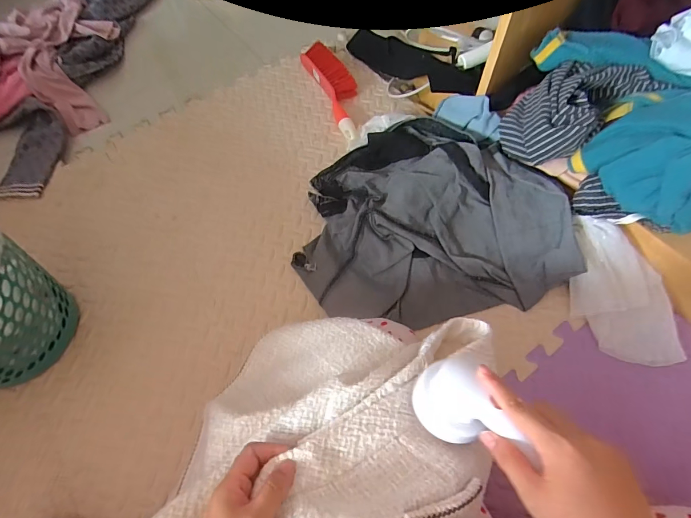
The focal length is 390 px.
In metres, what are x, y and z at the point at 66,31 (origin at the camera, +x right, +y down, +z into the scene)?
(-0.735, -0.601, 1.022)

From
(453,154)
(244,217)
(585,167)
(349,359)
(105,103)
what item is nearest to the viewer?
(349,359)

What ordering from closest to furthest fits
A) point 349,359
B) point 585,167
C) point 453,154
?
point 349,359 < point 585,167 < point 453,154

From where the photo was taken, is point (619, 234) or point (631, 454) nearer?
point (631, 454)

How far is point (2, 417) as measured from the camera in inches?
23.28

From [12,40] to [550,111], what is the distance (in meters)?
1.249

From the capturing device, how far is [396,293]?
0.642 metres

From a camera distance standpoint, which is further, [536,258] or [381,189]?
[381,189]

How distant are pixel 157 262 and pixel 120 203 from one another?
17.4 centimetres

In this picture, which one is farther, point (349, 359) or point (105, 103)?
point (105, 103)

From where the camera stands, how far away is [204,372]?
0.610 metres

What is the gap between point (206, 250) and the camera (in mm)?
712

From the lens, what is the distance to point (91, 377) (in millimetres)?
610

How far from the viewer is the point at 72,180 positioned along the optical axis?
812mm

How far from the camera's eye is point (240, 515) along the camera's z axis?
0.311m

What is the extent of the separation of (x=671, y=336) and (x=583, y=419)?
0.204 meters

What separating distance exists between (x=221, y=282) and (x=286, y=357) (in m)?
0.241

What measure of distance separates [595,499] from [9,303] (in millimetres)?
656

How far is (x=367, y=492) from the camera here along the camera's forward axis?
1.127 feet

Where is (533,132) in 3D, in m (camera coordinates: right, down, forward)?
(0.302, -0.203, 0.622)

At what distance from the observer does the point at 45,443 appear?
22.39 inches

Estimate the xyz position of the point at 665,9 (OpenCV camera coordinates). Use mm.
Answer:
(509, -397, 616)

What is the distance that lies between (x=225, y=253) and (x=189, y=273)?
71 mm
